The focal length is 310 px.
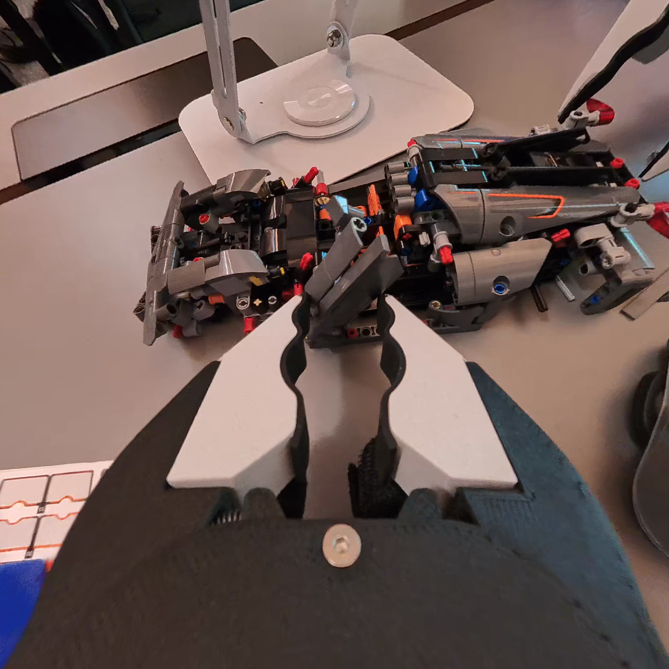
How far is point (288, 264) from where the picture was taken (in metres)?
0.164

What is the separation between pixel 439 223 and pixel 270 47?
328 millimetres

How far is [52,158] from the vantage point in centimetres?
28.1

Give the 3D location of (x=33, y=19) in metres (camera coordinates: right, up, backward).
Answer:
(-1.291, 1.357, -1.361)

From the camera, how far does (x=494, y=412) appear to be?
7.6cm

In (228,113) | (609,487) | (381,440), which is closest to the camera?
(381,440)

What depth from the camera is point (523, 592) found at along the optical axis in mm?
44

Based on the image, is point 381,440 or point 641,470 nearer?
point 381,440

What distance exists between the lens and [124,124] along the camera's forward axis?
0.293 m

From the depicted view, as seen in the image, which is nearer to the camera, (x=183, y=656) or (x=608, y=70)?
(x=183, y=656)

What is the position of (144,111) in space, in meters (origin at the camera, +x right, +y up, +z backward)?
(-0.180, 0.213, -0.299)

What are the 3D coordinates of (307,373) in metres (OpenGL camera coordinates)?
(-0.015, -0.022, -0.179)

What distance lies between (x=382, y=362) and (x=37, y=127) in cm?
41.4

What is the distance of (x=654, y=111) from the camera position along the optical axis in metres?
0.234

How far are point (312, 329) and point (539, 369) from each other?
0.126m

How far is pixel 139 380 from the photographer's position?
7.38 inches

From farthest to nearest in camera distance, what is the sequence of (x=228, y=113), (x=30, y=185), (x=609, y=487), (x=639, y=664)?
(x=30, y=185), (x=228, y=113), (x=609, y=487), (x=639, y=664)

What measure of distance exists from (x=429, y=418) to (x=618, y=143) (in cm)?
29.4

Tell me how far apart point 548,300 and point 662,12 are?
0.150m

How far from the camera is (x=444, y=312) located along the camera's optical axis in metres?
0.162

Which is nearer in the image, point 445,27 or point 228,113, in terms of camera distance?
point 228,113

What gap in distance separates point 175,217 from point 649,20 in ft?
0.903

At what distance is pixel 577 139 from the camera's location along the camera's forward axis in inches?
6.05
